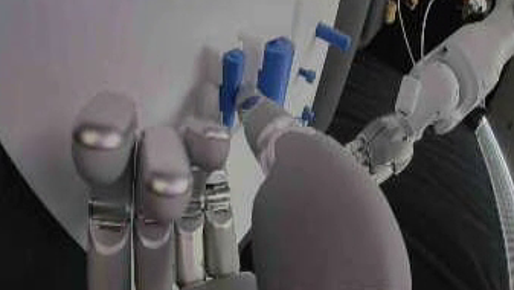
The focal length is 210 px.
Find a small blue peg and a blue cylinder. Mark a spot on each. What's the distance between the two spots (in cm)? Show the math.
Small blue peg: pixel (232, 81), depth ≈ 13.1 cm
Blue cylinder: pixel (276, 66), depth ≈ 14.2 cm
Difference across the image ≈ 3.4 cm
Depth difference = 14.2 - 13.1 = 1.1 cm
Straight-line distance = √(difference across the image² + depth difference²) = √(3.4² + 1.1²) = 3.6 cm
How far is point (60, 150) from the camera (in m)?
0.077
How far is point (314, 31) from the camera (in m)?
0.246
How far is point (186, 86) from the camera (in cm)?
12.8
